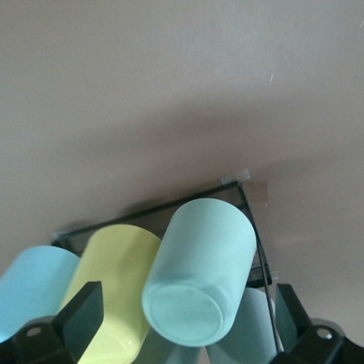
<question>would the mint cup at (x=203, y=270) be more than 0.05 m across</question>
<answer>yes</answer>
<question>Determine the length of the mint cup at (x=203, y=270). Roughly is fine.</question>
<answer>Around 0.10 m long.</answer>
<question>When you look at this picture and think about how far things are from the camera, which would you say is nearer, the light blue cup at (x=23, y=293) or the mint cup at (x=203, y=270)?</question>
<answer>The mint cup is the nearer one.</answer>
